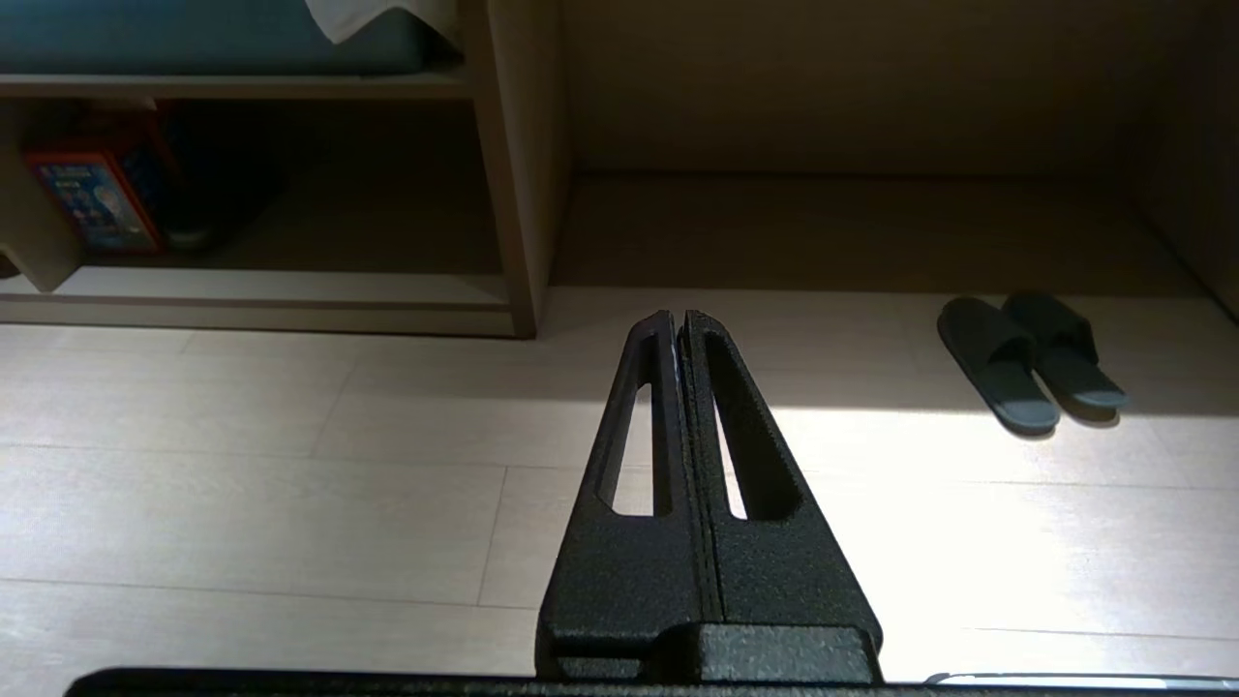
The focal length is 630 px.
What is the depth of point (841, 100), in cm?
124.8
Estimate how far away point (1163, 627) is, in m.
0.71
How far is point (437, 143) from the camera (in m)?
1.34
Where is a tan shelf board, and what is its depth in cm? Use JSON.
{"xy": [440, 83], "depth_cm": 75.7}
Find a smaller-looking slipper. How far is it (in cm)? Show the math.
Position in the image: (991, 347)
Edges: (956, 298), (1052, 428)
Size in pixels = sqrt((1052 - 956)^2 + (428 - 298)^2) = 162 px
Real size ≈ 26.2 cm
Depth = focal length * real size / size in pixels = 630 * 26.2 / 162 = 101.9 cm
